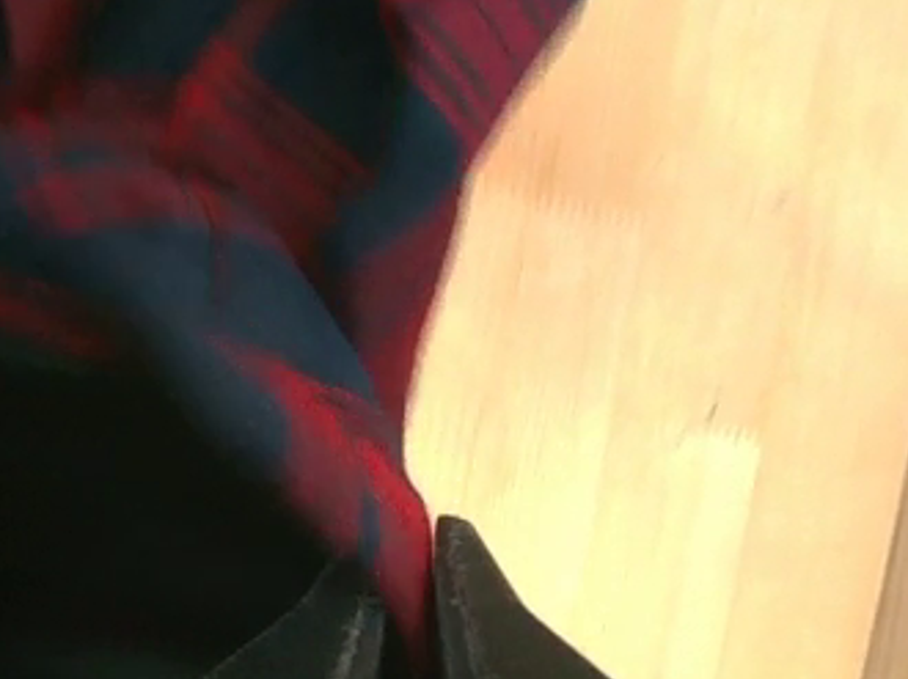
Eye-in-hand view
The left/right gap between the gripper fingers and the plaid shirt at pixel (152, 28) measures 6.1 cm left.
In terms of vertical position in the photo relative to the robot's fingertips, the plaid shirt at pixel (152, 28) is further up.
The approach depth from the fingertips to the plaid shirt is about 14.0 cm.
